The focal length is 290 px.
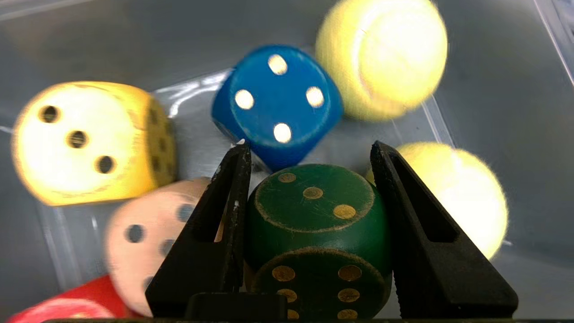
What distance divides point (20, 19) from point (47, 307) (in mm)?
118

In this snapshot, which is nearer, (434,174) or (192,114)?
(434,174)

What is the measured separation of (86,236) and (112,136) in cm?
7.8

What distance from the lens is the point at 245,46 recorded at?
16.1 centimetres

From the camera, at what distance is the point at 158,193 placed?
0.452 ft

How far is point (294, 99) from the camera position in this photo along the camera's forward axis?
13.7 cm

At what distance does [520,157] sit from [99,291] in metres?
0.209

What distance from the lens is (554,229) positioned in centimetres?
13.6

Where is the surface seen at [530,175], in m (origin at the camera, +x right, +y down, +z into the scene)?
(0.118, 0.005, 0.141)

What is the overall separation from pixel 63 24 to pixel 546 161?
21.8cm

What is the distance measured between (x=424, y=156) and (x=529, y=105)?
5.2 centimetres

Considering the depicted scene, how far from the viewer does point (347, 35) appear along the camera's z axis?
0.451 feet

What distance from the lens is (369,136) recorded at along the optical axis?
0.627ft

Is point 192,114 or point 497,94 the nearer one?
point 497,94

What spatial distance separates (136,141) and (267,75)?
0.223 ft

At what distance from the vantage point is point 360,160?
19.0 centimetres

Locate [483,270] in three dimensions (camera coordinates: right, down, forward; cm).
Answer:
(4.5, 2.4, 6.6)

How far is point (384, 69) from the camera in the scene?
5.42 inches

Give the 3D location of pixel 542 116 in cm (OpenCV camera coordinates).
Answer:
(11.6, -2.2, 13.1)

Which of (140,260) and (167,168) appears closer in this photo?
(140,260)

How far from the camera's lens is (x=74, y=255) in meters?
0.171
